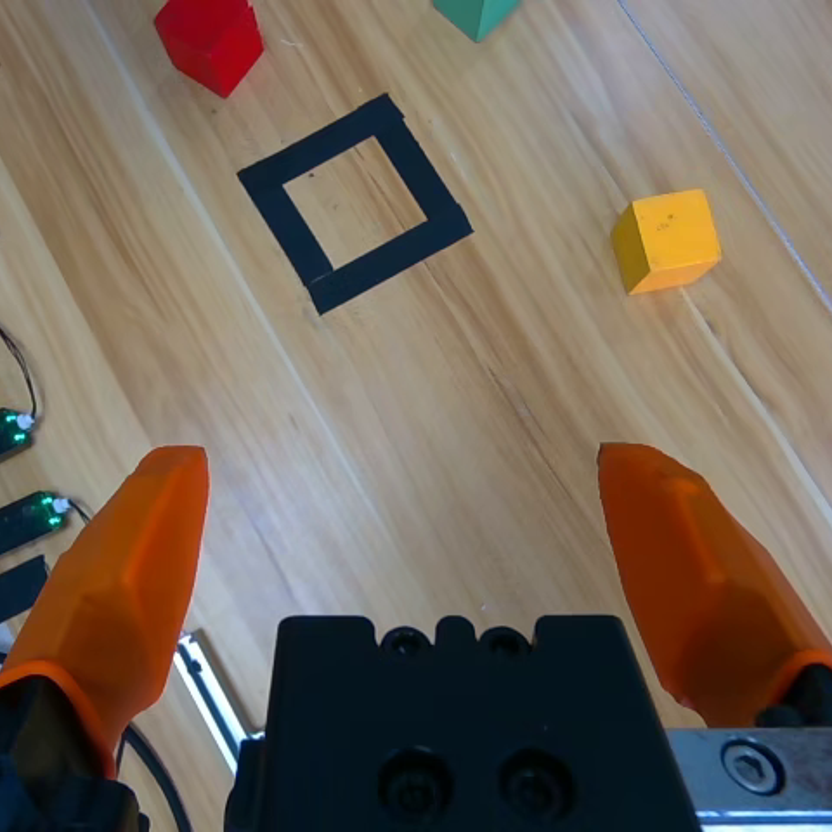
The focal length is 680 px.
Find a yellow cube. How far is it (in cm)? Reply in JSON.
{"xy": [666, 240], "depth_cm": 35.3}
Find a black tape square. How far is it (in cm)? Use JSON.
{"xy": [352, 200], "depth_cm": 39.9}
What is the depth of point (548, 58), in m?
0.408
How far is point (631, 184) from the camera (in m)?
0.397
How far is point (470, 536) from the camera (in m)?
0.374
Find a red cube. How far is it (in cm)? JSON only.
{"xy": [210, 39], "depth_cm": 37.0}
